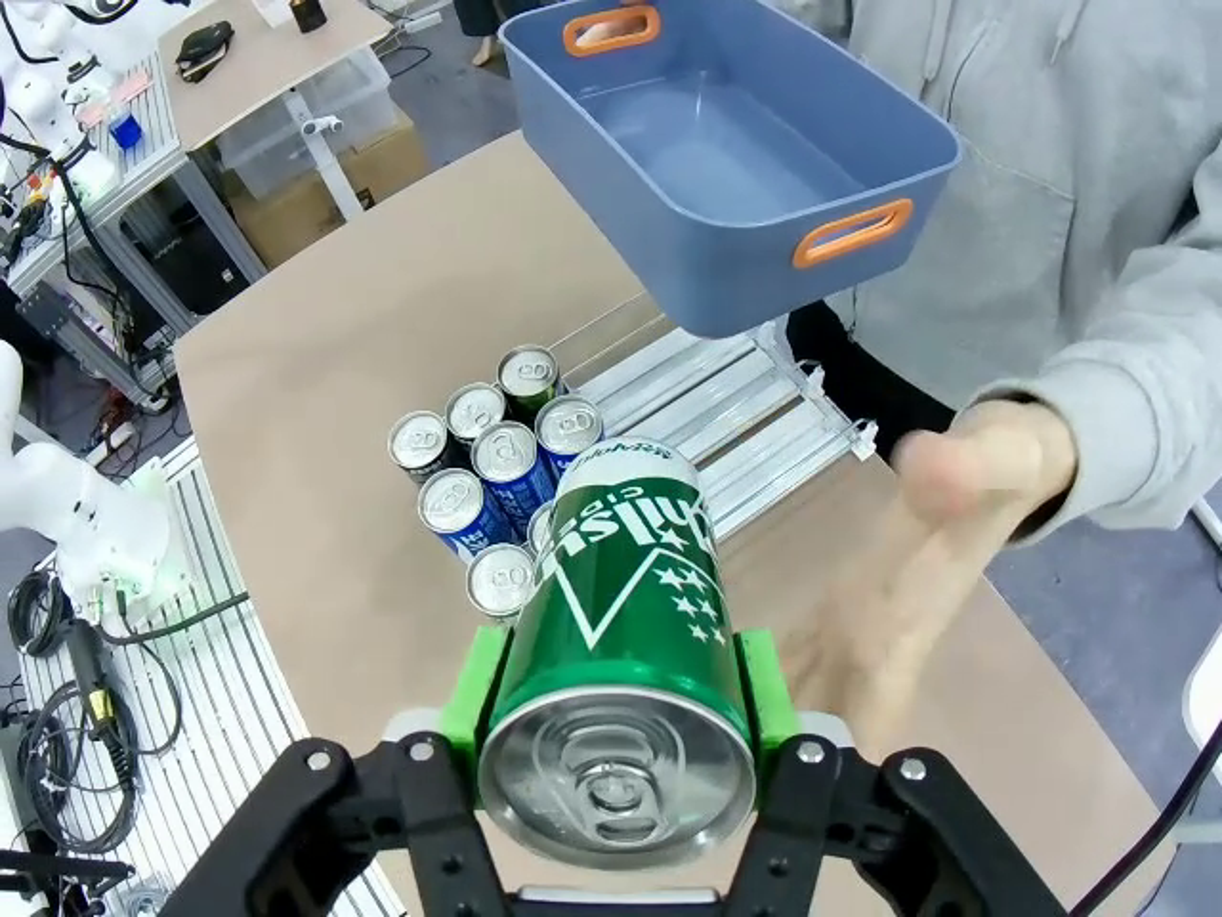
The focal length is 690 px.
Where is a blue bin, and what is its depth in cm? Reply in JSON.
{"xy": [757, 172], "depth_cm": 42.3}
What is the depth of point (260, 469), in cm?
70.3
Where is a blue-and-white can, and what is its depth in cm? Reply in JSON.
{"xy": [506, 459], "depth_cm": 51.0}
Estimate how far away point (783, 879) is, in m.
0.077
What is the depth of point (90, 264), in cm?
166.4
